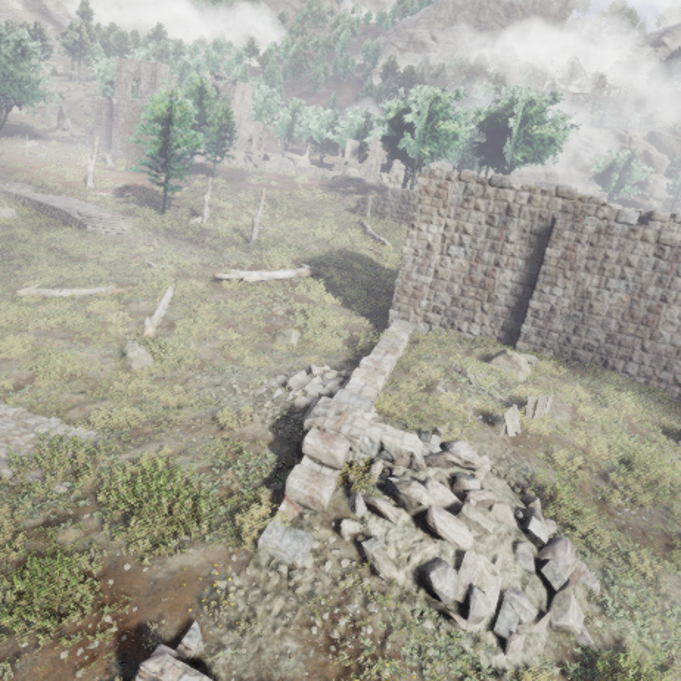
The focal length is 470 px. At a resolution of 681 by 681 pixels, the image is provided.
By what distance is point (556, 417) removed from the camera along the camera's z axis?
13.8 meters

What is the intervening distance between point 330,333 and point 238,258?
9718mm

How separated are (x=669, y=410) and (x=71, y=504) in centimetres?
1773

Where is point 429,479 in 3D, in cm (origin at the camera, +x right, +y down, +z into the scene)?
(174, 270, 949)

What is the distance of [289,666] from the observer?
704 centimetres

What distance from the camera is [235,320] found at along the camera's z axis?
18.9 metres

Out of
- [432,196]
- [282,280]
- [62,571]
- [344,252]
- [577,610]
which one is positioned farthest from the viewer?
[344,252]

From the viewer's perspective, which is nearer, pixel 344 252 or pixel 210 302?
pixel 210 302

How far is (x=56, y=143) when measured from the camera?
191ft

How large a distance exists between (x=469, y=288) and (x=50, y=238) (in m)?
24.5

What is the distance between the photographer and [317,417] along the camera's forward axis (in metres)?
10.5

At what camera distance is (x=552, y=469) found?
12.1m

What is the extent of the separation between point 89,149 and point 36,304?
5051 cm

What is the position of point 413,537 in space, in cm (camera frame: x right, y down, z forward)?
(131, 353, 882)

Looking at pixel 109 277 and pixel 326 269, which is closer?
pixel 109 277

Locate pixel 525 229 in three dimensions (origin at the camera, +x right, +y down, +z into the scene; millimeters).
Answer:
(6798, -4150, 17310)

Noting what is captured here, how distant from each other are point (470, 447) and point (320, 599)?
4.80 metres

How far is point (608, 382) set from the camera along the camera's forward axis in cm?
1700

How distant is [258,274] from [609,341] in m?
15.0

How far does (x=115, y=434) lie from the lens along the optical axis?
1134 cm

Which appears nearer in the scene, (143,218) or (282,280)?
(282,280)

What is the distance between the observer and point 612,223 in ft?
54.1

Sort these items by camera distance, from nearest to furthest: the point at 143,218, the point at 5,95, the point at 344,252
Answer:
the point at 344,252 < the point at 143,218 < the point at 5,95
